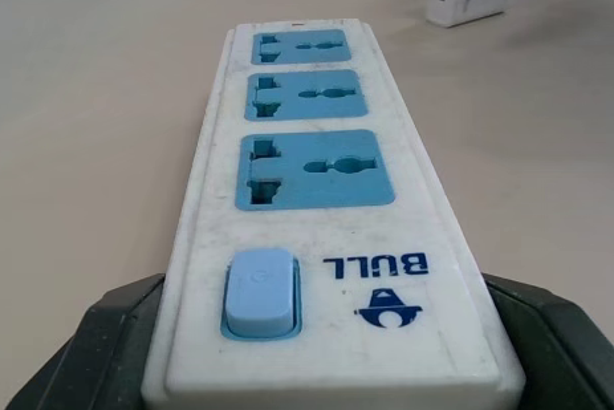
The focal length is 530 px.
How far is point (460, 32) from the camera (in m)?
0.271
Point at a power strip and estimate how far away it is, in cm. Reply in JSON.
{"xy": [329, 341], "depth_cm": 7.9}
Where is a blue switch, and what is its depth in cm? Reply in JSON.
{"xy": [261, 288], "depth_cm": 8.4}
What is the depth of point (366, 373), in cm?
7.4
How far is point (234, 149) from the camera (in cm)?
12.9
